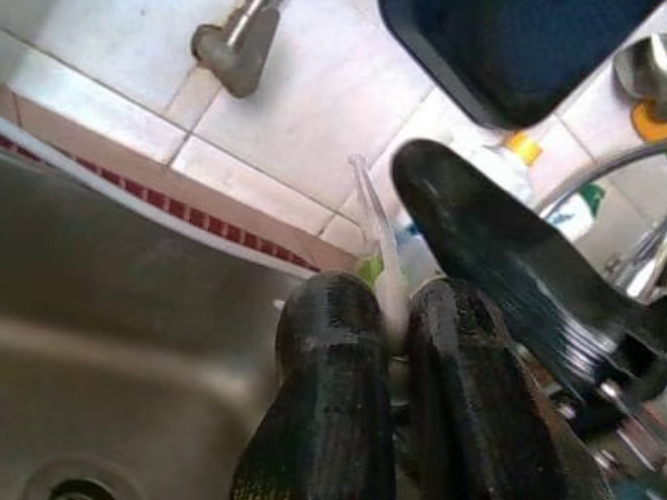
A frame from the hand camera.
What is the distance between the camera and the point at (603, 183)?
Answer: I'd estimate 0.823 m.
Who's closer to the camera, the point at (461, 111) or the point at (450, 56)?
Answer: The point at (450, 56), it seems.
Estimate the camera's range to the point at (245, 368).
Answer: Approximately 0.582 m.
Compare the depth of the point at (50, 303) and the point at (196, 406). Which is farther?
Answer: It's the point at (196, 406).
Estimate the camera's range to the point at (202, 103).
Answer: Estimated at 0.529 m.
